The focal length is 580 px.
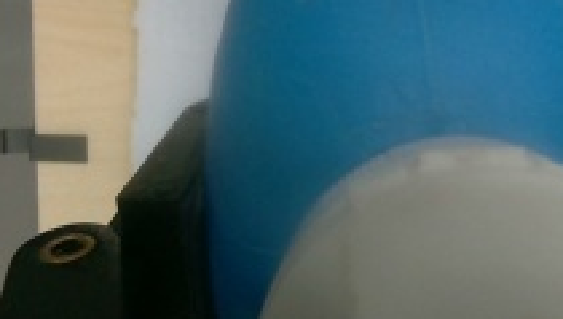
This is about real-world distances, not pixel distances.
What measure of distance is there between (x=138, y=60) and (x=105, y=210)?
0.12 meters

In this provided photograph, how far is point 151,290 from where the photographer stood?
92 millimetres

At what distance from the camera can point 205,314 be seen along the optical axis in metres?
0.10

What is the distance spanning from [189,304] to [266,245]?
0.02m

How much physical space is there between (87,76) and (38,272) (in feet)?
1.36

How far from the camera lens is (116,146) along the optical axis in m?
0.48

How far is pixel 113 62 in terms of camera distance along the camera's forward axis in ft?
1.52

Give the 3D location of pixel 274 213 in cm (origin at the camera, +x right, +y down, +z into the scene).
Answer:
(-0.1, 0.7, 8.4)

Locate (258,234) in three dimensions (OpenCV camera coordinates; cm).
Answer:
(-0.3, 1.1, 8.6)

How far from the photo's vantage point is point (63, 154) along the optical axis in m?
0.48

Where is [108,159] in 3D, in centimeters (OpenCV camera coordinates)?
(-13.5, -0.1, 48.0)

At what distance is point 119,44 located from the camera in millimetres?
460

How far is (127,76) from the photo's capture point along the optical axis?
46.4cm

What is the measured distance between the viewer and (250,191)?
8.7 centimetres

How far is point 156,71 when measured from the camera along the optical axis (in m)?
0.45
